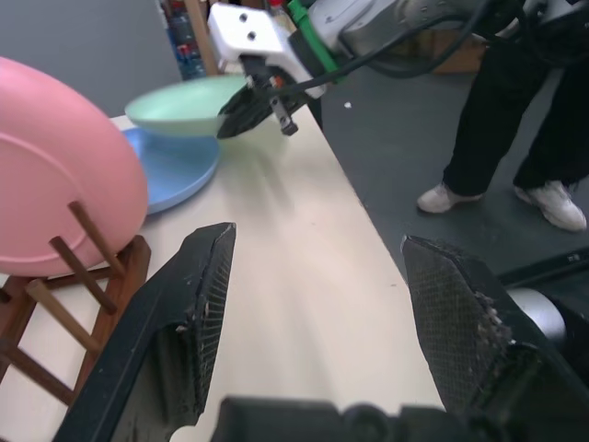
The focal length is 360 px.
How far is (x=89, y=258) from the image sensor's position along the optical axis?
26.8 cm

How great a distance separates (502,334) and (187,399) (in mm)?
58

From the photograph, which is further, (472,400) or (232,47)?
(232,47)

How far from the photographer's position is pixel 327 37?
0.288m

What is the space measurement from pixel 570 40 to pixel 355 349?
290 millimetres

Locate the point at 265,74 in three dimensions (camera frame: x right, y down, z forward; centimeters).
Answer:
(-2.2, -11.6, 28.3)

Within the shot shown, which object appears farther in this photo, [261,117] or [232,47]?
[261,117]

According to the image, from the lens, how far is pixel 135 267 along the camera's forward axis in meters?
0.295

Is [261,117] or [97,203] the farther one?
[261,117]

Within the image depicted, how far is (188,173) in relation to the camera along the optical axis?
16.46 inches

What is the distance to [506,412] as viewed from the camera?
6.5 centimetres

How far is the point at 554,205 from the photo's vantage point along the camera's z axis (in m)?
1.213

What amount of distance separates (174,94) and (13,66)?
30.5cm

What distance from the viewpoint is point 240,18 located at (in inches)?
11.00

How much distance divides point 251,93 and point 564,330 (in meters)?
0.356

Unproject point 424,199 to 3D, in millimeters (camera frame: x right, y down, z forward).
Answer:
(490, -87, 1361)

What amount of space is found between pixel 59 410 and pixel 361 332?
0.653 feet

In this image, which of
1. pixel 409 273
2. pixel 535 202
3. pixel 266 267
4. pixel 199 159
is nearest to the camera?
pixel 409 273

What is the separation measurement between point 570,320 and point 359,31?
1.041 ft

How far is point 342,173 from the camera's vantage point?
1.271ft

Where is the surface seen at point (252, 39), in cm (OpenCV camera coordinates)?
(-3.2, -14.3, 28.0)

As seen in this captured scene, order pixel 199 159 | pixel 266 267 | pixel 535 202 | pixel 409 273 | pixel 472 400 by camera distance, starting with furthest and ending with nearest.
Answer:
pixel 535 202, pixel 199 159, pixel 266 267, pixel 409 273, pixel 472 400

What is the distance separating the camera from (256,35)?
27.7cm
